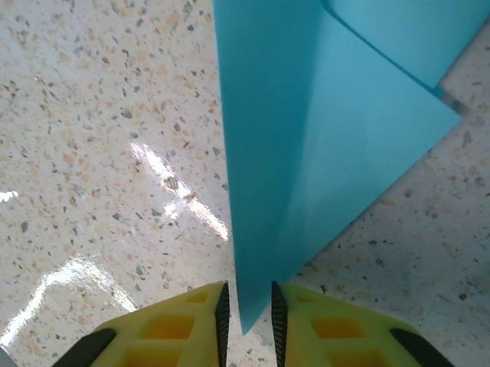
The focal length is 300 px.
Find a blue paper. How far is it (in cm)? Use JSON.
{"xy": [327, 122], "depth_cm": 9.1}
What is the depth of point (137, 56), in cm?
10.5
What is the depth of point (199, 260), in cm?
11.1
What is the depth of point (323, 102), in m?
0.091
